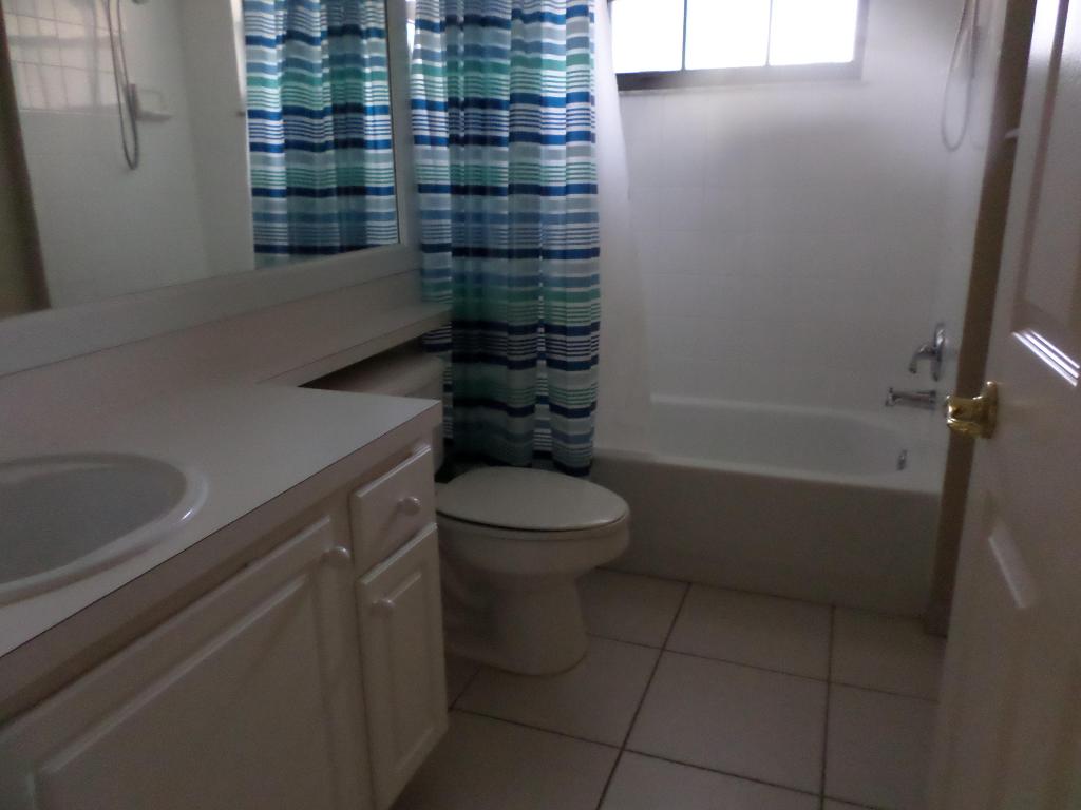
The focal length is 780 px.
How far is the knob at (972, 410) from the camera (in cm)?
91.4
